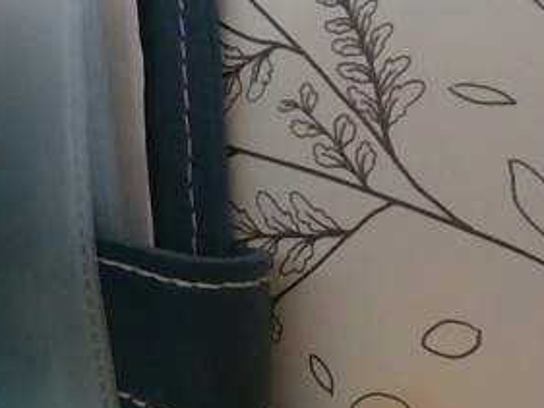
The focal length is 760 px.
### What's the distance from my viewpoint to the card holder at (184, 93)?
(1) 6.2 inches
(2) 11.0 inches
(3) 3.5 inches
3

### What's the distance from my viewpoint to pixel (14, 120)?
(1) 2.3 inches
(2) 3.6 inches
2

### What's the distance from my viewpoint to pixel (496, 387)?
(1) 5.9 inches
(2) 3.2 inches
2

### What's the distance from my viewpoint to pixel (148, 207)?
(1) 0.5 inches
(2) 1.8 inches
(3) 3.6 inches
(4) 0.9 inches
3

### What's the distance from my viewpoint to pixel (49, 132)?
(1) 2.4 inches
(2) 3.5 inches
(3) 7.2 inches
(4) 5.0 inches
2

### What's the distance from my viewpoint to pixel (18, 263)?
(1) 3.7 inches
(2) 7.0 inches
1

